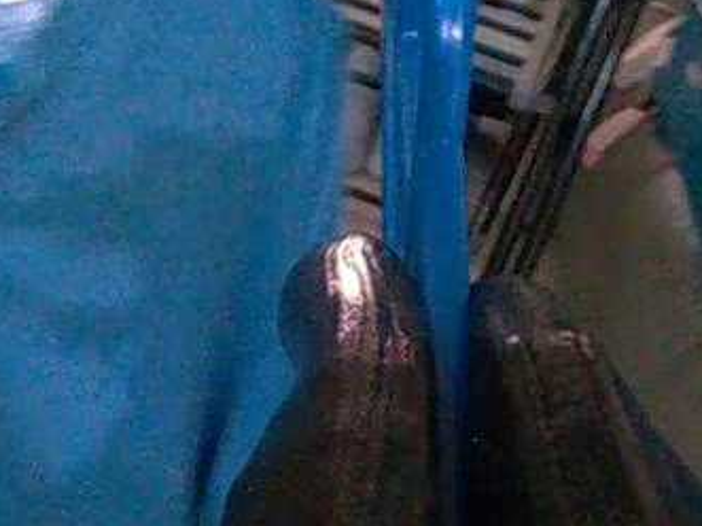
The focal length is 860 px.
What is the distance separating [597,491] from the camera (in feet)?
0.201

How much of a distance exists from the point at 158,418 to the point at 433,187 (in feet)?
0.455

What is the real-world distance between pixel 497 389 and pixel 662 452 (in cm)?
1.4

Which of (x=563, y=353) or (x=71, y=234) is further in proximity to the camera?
(x=71, y=234)

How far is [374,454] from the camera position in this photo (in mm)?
64

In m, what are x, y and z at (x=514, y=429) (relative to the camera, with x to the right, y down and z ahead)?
(0.013, 0.013, 0.068)

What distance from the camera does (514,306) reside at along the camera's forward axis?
80 millimetres

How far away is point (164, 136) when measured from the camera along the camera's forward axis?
8.27 inches

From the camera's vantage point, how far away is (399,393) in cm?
7.0

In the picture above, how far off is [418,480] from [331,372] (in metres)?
0.013

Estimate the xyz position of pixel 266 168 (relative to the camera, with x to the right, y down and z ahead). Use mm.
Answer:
(-22, -24, 224)

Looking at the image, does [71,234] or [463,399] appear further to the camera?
[71,234]

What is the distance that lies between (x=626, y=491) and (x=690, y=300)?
25.43 inches

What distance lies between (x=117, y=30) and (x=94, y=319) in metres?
0.069

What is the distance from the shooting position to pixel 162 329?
0.703ft

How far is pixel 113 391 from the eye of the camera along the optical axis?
211 mm

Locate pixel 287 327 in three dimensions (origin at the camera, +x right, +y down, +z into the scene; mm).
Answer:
(-6, 7, 87)

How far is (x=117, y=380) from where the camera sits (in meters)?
0.211

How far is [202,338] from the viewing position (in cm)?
22.0
